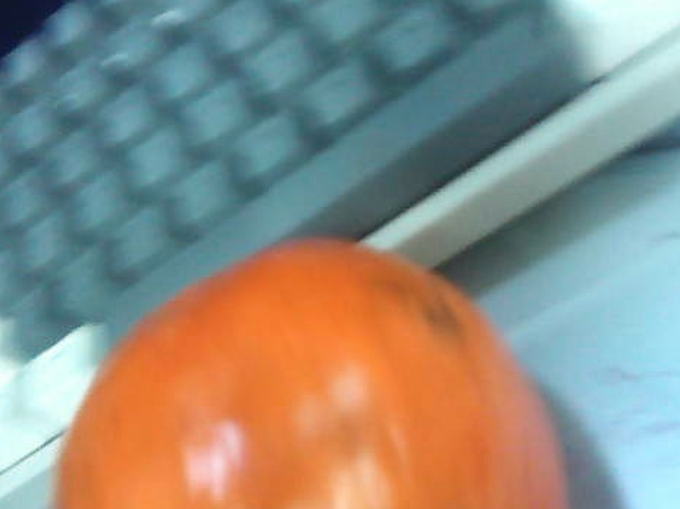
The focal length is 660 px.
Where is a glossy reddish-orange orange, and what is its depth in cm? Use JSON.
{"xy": [312, 458], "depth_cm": 7.7}
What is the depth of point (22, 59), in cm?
19.3
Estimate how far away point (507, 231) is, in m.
0.156
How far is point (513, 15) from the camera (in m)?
0.126
